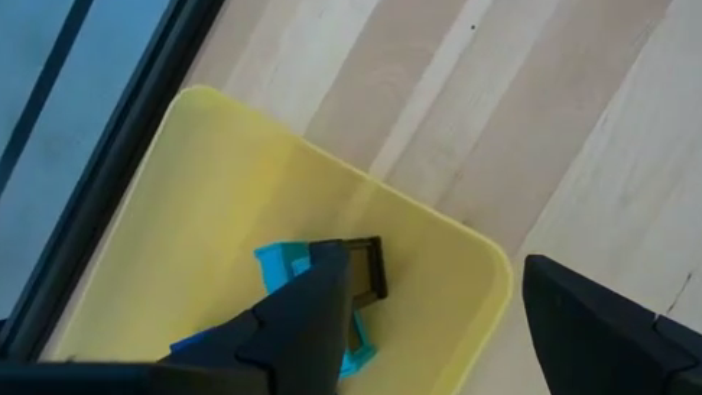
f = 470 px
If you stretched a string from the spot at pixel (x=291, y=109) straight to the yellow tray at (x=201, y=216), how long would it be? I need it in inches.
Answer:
3.5in.
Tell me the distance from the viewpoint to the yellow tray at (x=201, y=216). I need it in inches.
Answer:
12.1in.
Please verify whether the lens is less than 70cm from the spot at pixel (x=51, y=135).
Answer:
No.
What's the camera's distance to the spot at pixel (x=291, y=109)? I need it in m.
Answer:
0.292m.
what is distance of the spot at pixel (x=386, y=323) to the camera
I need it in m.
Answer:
0.263m.
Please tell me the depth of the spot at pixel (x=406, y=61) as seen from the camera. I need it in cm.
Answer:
26.6cm.
